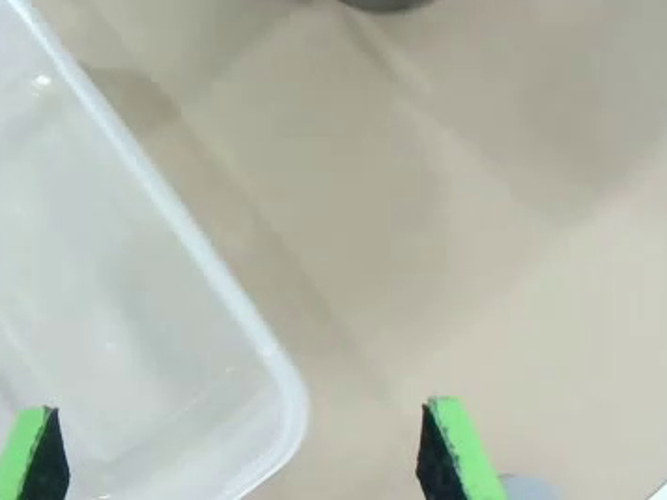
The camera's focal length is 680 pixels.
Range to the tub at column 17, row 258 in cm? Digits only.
42.0
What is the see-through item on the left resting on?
A beige surface
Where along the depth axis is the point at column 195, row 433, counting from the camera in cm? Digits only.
41.7
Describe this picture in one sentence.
A clear plastic container sits on a plain beige surface, with two green-and-black gripper fingertips at the bottom edge and parts of grey objects at the top and bottom.
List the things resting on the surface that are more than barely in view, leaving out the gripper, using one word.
Container
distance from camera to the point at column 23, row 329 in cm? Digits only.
42.0
